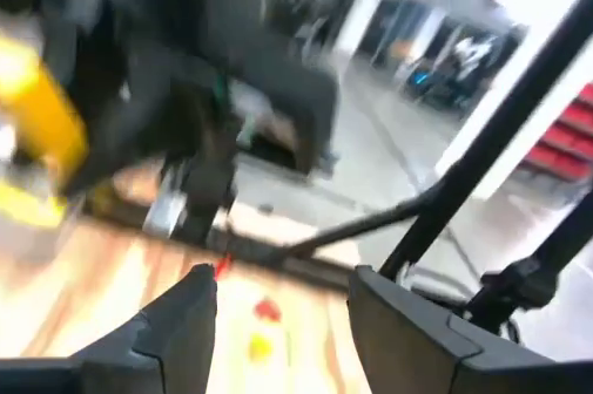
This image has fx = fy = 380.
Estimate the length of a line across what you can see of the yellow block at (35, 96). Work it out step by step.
Physical size ~ 2.3 cm
Endpoints: (10, 118), (54, 81)
Size in pixels = sqrt((54 - 10)**2 + (118 - 81)**2) = 57 px
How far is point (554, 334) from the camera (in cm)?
248.9
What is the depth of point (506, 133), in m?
0.517
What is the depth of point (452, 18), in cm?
484.2
